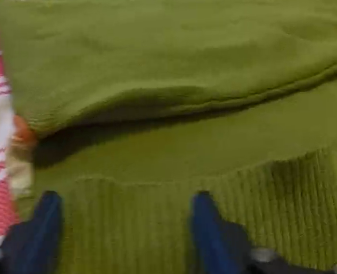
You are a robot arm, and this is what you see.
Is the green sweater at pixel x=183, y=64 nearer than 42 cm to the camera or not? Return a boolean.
true
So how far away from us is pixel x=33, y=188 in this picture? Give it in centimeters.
approximately 13 cm
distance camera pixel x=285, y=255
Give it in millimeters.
approximately 128 mm
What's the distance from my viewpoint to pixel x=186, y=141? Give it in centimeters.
approximately 17 cm
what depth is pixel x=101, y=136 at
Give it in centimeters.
approximately 16 cm
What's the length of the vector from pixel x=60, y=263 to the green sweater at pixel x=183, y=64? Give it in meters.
approximately 0.15 m
